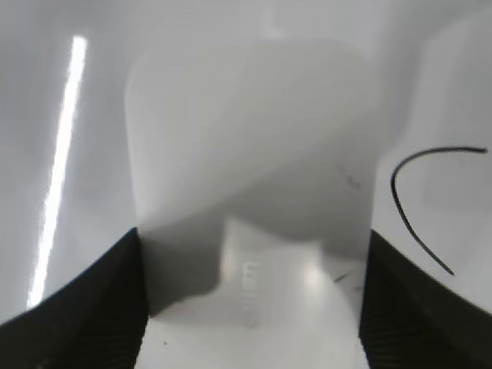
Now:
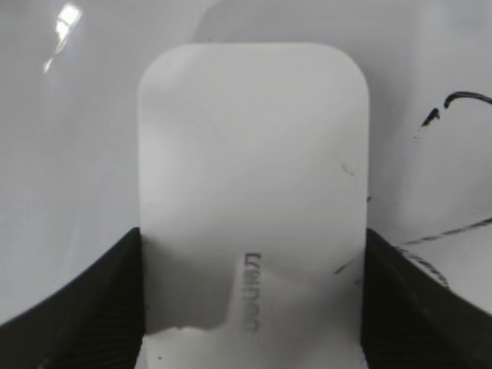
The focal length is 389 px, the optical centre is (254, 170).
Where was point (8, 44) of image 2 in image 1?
out of view
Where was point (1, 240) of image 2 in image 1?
out of view
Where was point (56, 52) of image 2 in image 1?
out of view
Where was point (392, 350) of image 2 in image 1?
on the gripper
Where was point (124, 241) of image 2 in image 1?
on the gripper
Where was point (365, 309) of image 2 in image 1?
on the gripper
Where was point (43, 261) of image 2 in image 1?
out of view
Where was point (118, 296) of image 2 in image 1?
on the gripper
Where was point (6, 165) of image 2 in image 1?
out of view
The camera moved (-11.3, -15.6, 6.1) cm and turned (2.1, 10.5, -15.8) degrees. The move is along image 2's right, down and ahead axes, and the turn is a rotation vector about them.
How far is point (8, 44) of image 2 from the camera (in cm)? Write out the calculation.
Same point in image 1: out of view, so can't triangulate
Depth by eye: about 12.9 cm
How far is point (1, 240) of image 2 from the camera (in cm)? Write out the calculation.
Same point in image 1: out of view, so can't triangulate
Depth by eye: about 14.4 cm
